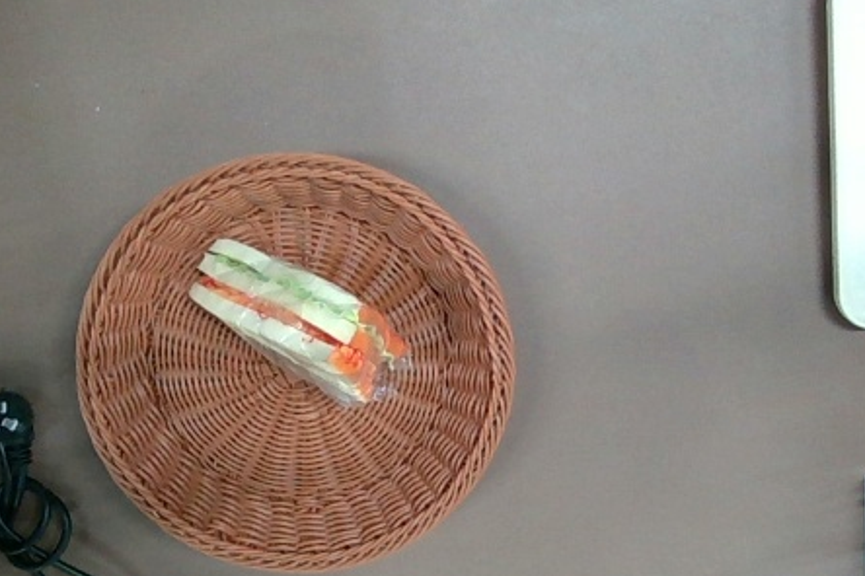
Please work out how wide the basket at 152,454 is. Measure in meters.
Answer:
0.292 meters
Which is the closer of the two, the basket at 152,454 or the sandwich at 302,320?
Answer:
the sandwich
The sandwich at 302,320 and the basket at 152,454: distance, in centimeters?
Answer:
18.0 centimeters
